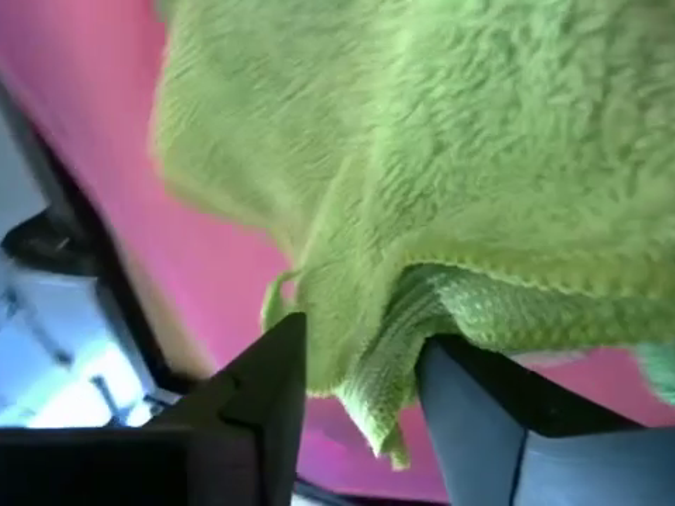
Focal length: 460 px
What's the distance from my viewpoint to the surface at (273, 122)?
12.8 centimetres
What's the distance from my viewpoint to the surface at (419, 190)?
9.9 centimetres
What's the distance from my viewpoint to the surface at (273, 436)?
6.5 centimetres
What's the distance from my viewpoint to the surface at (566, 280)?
8.2 centimetres
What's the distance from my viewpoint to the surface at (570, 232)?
8.4 centimetres
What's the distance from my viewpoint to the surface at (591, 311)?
8.3 centimetres
